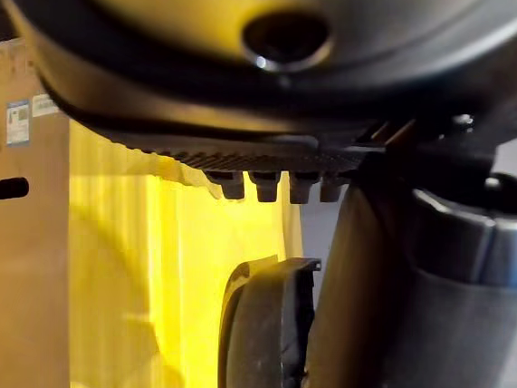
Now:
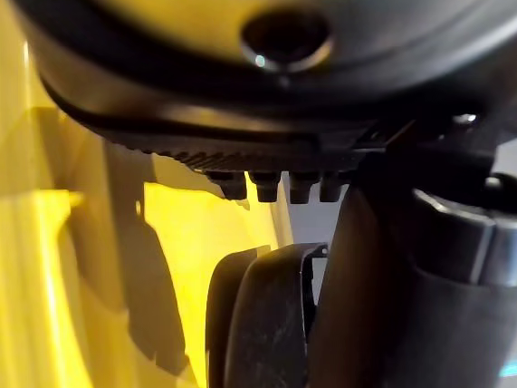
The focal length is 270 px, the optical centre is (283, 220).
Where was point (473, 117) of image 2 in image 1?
on the gripper
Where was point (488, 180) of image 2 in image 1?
on the gripper
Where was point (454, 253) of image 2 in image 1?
on the gripper
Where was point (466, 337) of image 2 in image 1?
on the gripper
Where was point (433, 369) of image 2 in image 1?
on the gripper
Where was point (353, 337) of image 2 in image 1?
on the gripper
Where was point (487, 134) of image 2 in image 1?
on the gripper
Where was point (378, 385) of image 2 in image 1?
on the gripper
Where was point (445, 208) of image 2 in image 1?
on the gripper
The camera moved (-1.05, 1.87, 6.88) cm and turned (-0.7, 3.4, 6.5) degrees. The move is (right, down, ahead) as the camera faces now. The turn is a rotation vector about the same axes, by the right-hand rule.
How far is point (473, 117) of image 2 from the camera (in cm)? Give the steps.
In image 1: it moves with the camera, so can't triangulate
Estimated depth ≈ 4.6 cm
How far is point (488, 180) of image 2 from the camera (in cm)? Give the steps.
In image 1: it moves with the camera, so can't triangulate
Estimated depth ≈ 5.2 cm
